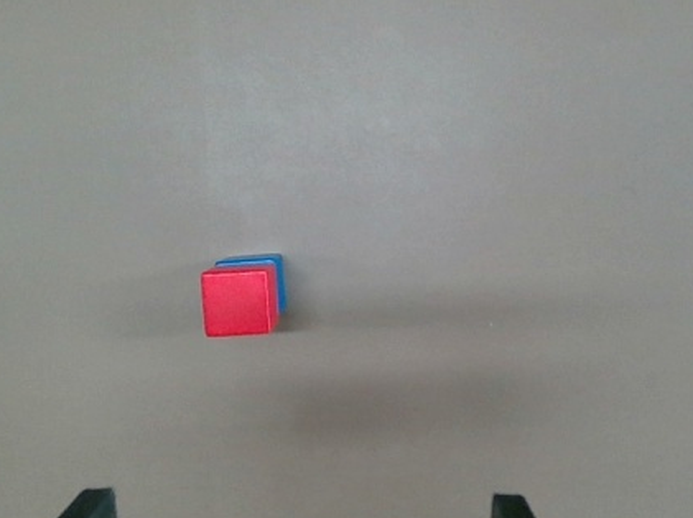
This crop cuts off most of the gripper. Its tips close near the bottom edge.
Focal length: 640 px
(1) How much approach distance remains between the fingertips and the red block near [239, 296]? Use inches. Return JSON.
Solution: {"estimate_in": 12.1}
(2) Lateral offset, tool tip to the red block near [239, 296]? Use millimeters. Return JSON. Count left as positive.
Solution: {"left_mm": 68}
